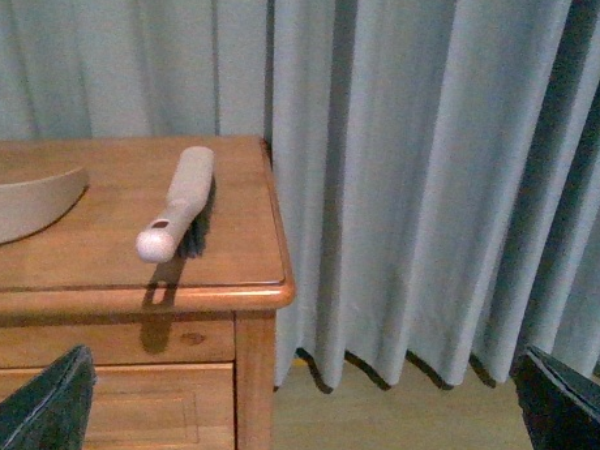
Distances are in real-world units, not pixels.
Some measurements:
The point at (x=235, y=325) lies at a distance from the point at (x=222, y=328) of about 1.3 centimetres.
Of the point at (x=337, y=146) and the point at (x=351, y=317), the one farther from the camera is the point at (x=351, y=317).
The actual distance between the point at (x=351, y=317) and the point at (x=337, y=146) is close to 35.0 centimetres.
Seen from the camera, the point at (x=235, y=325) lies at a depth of 47.2 centimetres.
